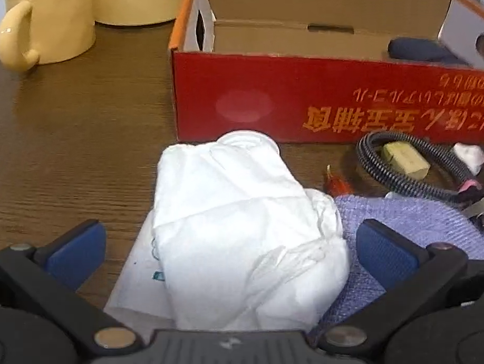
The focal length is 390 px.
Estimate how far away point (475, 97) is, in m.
0.25
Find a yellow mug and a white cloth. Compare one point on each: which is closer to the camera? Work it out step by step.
Yellow mug: at (48, 21), depth ≈ 34.2 cm
White cloth: at (253, 253), depth ≈ 13.6 cm
Comparison: 13.6 < 34.2
Closer to the camera: white cloth
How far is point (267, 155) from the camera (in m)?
0.19
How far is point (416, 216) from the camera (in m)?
0.16
